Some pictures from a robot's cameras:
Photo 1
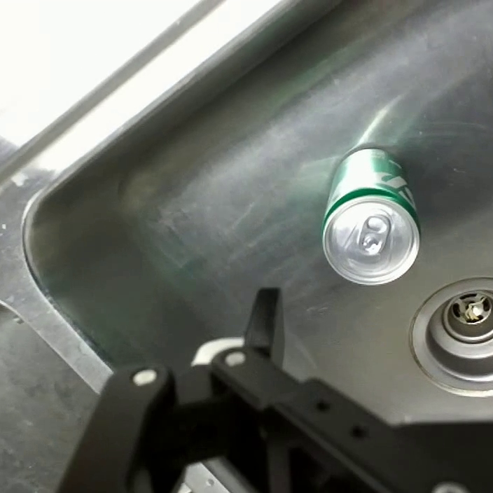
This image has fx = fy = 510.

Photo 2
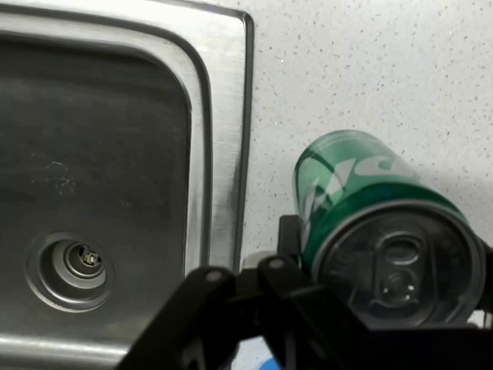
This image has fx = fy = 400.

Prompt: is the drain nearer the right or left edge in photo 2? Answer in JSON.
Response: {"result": "left"}

